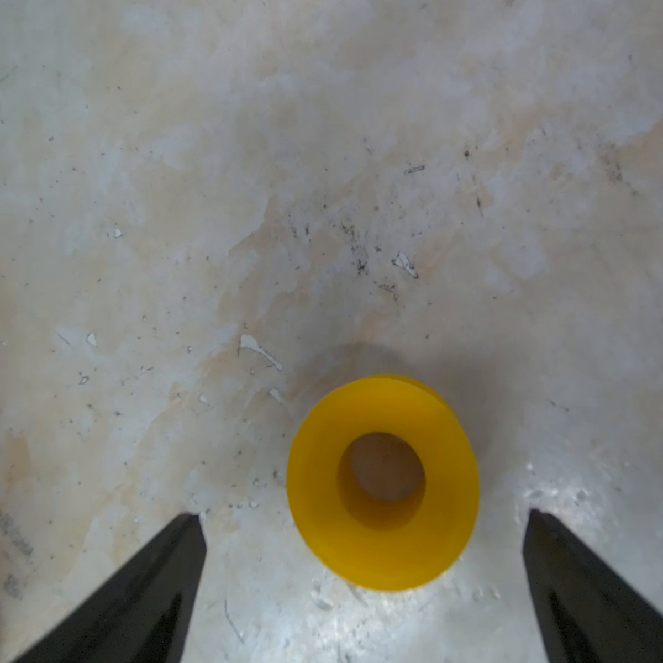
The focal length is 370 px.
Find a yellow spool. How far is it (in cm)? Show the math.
Location: (386, 544)
Edges: (298, 527), (469, 442)
Apparent size = sqrt((469 - 298)^2 + (527 - 442)^2) = 191 px
Actual size ≈ 5.7 cm
Depth = focal length * actual size / apparent size = 370 * 5.7 / 191 = 11.0 cm
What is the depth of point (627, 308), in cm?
12.7
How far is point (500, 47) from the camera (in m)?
0.14
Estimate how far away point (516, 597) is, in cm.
12.5
